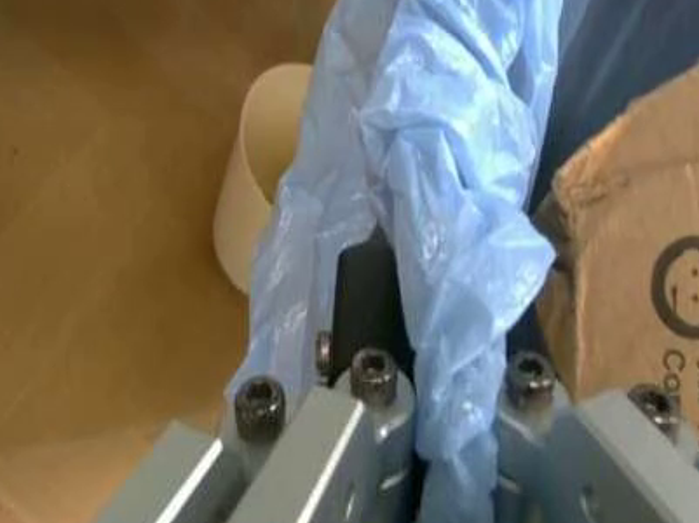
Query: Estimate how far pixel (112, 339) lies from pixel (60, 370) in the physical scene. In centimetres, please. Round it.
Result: about 8 centimetres
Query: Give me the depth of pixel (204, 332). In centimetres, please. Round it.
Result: about 94 centimetres
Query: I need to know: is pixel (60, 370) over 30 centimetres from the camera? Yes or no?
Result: yes
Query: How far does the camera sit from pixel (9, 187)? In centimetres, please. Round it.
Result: about 86 centimetres
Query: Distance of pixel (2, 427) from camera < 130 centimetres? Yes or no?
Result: yes
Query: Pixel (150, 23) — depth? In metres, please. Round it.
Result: about 1.06 metres
